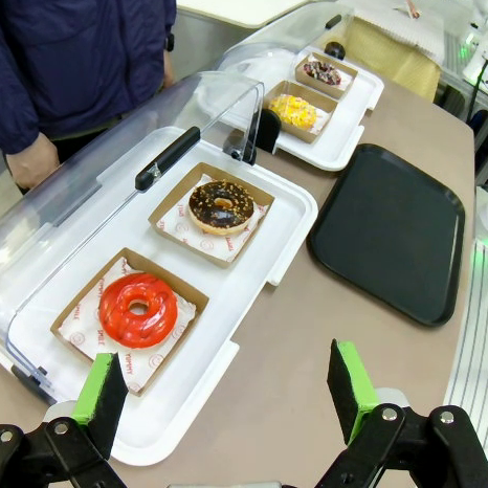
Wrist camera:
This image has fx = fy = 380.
Q1. How wide must the gripper open to fit around the donut at (132, 330)? Tell me briefly.
A1. Width-wise, the donut at (132, 330) comes in at 3.5 inches.

Q2. Checking: how far is the black tray at (389, 228) from my camera right now? Tell me briefly.
A2. The range from the camera to the black tray at (389, 228) is 23.0 inches.

Q3. How far back from the lens is the donut at (132, 330)? Tell me briefly.
A3. The distance between the lens and the donut at (132, 330) is 16.0 inches.

